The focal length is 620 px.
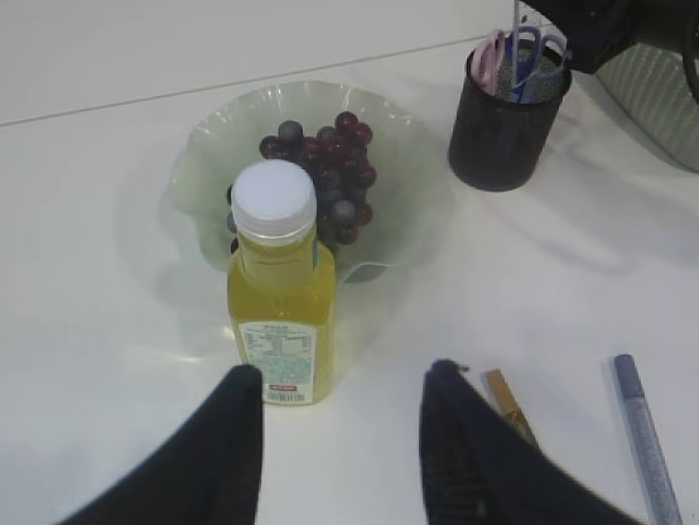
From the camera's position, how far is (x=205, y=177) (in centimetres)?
50.9

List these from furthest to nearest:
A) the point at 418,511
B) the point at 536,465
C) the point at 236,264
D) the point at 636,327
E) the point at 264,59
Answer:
1. the point at 264,59
2. the point at 636,327
3. the point at 418,511
4. the point at 236,264
5. the point at 536,465

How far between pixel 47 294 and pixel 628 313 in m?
0.456

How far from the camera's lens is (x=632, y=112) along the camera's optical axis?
0.613 metres

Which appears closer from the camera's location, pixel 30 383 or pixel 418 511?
pixel 418 511

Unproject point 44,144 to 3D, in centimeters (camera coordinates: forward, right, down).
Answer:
(57.7, -28.7, -11.1)

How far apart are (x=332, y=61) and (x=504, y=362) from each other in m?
0.372

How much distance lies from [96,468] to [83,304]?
0.131 metres

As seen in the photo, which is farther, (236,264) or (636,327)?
(636,327)

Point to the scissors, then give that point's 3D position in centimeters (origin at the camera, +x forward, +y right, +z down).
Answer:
(531, 56), at (51.4, 15.0, -17.0)

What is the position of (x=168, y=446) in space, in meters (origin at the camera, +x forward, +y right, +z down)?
(0.088, -0.026, 0.026)

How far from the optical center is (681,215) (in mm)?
553

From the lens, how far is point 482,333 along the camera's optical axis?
1.574ft

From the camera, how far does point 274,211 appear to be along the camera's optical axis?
28.4 cm

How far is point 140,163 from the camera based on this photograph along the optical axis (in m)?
0.567

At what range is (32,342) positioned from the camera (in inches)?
18.21

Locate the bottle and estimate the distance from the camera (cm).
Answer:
[281, 294], 32.8 cm

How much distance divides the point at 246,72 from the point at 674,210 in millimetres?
431

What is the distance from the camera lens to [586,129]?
24.08 inches
